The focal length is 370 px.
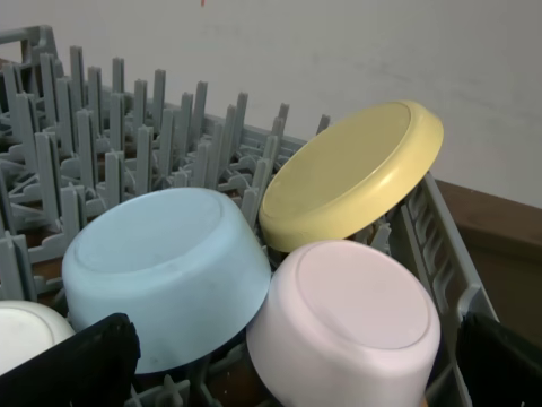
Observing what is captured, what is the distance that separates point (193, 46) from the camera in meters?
0.558

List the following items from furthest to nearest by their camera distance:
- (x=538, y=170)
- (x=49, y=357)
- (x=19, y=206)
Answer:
(x=538, y=170) > (x=19, y=206) > (x=49, y=357)

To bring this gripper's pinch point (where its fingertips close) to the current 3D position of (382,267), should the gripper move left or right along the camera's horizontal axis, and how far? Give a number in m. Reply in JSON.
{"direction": "right", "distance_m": 0.066}

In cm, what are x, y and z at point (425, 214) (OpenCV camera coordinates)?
(14.1, 1.0, 32.7)

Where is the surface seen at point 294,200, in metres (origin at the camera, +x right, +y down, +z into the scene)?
(0.020, -0.002, 0.306)

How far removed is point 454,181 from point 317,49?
1.030 ft

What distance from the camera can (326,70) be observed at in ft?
1.786

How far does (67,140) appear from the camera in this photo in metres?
0.405

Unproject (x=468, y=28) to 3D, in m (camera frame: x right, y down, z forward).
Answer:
(0.273, -0.241, 0.488)

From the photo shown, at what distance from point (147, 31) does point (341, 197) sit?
17.96 inches

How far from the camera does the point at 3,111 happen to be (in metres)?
0.430

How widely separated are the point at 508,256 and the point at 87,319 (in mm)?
474

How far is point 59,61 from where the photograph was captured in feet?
1.595

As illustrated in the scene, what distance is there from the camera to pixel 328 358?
6.86 inches

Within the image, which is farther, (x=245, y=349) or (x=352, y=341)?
(x=245, y=349)

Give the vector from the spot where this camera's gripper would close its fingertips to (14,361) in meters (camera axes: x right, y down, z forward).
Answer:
(-0.093, 0.021, 0.036)

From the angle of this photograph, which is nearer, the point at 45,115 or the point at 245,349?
the point at 245,349

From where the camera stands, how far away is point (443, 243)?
0.277 meters

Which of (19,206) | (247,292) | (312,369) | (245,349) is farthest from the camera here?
(19,206)

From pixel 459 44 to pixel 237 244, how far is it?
0.479 metres

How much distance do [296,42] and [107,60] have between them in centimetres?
29.9

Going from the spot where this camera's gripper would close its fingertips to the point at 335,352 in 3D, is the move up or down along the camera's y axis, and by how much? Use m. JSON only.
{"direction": "down", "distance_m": 0.038}

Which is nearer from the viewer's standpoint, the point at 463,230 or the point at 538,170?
the point at 463,230

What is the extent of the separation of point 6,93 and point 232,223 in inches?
14.88

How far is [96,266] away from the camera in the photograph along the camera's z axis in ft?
0.600

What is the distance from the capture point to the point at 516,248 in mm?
459

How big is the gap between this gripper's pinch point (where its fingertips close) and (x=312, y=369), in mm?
96
